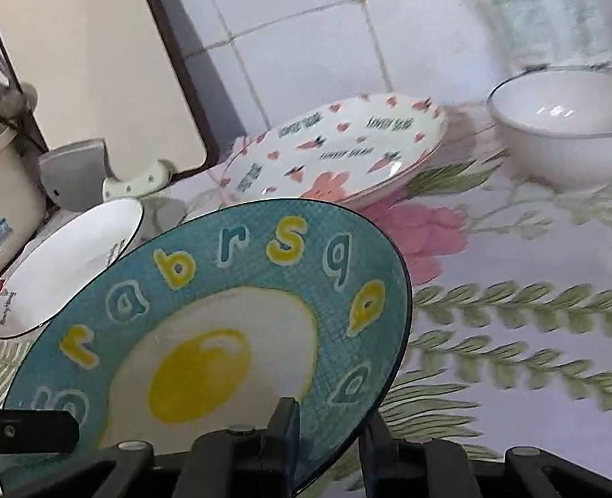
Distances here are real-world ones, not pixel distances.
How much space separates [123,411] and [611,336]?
23.6cm

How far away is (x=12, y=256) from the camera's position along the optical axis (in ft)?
2.03

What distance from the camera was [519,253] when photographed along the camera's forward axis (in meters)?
0.28

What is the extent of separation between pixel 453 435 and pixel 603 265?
136 mm

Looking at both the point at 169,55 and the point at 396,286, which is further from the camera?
the point at 169,55

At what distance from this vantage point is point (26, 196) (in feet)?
2.12

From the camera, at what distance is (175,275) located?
0.25m

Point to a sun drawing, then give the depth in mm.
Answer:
[202,374], 202 mm

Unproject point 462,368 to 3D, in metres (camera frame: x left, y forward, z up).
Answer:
(-0.078, 0.231, -0.058)

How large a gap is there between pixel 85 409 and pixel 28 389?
0.03 m

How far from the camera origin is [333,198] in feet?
1.30

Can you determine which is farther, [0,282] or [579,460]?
[0,282]

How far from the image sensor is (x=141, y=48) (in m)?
0.50

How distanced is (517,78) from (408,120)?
0.12 m

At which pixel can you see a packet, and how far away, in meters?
[550,10], 0.350 meters

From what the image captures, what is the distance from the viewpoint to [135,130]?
1.847ft

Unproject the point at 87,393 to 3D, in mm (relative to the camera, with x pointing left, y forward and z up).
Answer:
(103, 207, -65)

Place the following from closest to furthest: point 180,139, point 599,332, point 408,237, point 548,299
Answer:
point 599,332 < point 548,299 < point 408,237 < point 180,139

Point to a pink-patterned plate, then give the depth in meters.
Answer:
(339, 149), 0.460 meters

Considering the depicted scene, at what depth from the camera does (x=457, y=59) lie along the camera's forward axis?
0.45m
